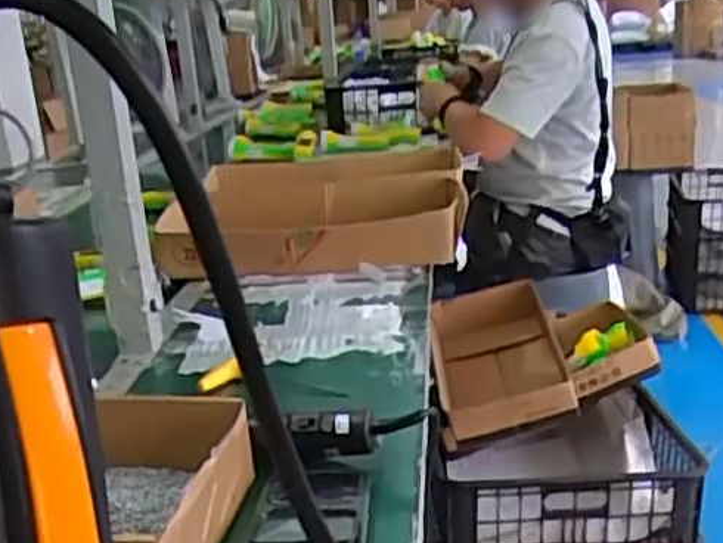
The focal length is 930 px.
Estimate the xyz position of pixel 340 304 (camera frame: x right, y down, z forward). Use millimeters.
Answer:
(-25, 40, 1105)

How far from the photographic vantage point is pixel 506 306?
1.80 m

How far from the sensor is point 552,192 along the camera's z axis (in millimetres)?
1882

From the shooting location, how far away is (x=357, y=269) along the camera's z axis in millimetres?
1204

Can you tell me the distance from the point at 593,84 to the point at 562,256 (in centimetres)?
33.7

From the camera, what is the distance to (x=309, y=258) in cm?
121.5

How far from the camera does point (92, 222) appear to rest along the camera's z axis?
3.129ft

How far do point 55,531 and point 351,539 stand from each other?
444 millimetres

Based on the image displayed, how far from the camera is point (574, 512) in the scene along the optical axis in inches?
51.70

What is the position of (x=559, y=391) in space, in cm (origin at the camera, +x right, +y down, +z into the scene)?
(30.3, 18.4, 142.5)

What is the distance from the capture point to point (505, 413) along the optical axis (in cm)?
143.4

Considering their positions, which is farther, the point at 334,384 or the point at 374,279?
the point at 374,279

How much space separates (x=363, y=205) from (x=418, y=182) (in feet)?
0.30

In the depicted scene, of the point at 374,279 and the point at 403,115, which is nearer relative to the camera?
the point at 374,279

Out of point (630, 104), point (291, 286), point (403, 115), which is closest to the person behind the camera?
point (291, 286)

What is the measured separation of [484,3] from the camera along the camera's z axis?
199.0 centimetres

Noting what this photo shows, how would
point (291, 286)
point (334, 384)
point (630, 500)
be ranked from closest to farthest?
1. point (334, 384)
2. point (291, 286)
3. point (630, 500)

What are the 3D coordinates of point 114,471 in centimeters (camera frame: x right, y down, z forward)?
(-18.8, 15.2, 69.7)

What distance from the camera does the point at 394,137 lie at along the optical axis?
2.18 metres

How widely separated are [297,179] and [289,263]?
188 millimetres

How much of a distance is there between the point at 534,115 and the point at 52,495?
169.2 centimetres

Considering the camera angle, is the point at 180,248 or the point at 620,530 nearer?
the point at 180,248

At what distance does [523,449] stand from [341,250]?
61.1 centimetres
